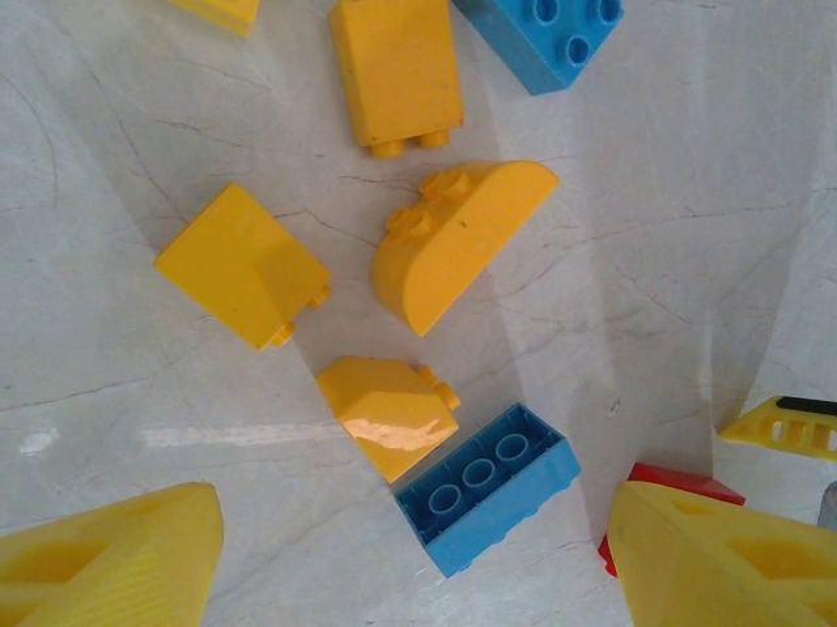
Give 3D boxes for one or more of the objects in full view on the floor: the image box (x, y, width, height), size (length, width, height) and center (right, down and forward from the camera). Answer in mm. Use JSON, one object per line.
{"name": "yellow toy brick", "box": [373, 162, 185, 174], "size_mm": [61, 24, 32], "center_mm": [8, -28, 161]}
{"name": "yellow toy brick", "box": [316, 357, 144, 125], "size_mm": [33, 33, 32], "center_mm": [-10, 27, 170]}
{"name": "blue toy brick", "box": [396, 404, 185, 173], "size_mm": [63, 18, 32], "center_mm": [26, 64, 196]}

